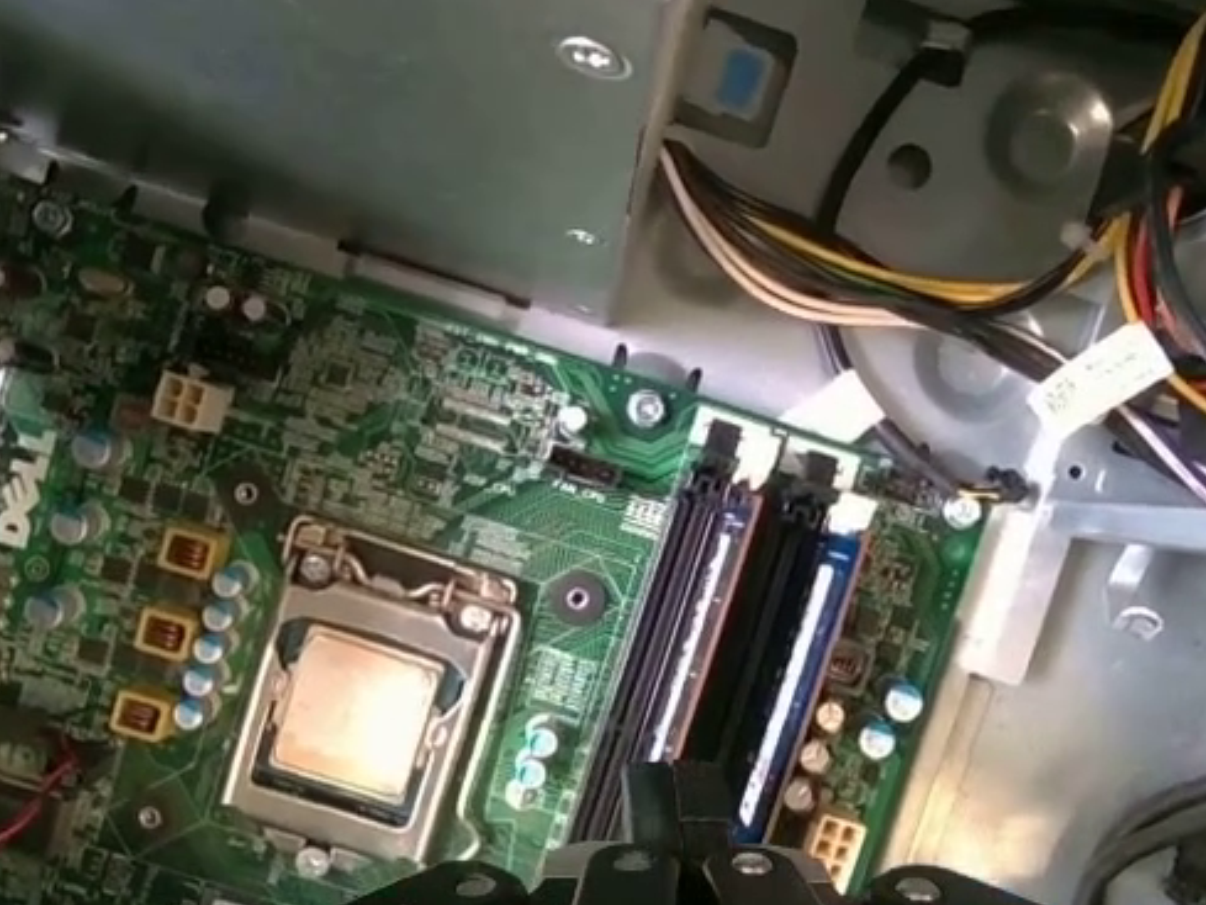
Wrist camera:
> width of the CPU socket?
Something like 5.1 cm.
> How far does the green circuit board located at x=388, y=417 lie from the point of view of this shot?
20.9 cm.
